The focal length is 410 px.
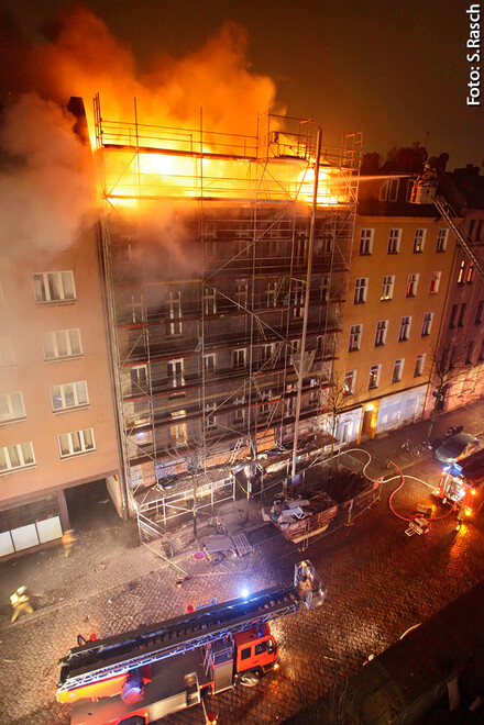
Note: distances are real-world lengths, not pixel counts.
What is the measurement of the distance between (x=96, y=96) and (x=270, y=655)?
16384 mm

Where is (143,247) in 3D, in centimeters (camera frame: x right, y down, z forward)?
(-328, -383, 1355)

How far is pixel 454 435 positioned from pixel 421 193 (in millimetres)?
12819

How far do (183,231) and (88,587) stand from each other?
12.5 metres

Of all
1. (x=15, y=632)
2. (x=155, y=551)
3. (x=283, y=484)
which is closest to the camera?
(x=15, y=632)

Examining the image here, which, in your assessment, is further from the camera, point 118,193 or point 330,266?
point 330,266

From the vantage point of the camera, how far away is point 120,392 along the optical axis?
14453 millimetres

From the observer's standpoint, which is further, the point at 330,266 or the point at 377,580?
the point at 330,266

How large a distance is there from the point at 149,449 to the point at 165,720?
26.6 ft

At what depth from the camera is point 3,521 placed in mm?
14312

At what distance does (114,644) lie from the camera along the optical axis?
993cm

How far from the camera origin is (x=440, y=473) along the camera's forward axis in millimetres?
20203

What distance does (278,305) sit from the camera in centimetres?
1686

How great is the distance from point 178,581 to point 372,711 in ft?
24.7

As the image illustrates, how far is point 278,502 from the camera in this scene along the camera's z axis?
1681 cm

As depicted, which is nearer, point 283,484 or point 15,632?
point 15,632

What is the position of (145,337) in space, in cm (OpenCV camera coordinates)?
(-336, -86, 1421)

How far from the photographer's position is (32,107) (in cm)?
1092

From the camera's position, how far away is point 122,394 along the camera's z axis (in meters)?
14.5

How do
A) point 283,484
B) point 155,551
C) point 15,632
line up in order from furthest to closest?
point 283,484 > point 155,551 > point 15,632

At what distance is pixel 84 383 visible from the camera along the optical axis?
1445 centimetres

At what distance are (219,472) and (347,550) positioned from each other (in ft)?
19.1

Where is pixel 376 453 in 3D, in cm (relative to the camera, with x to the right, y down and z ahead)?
(711, 479, 2150)
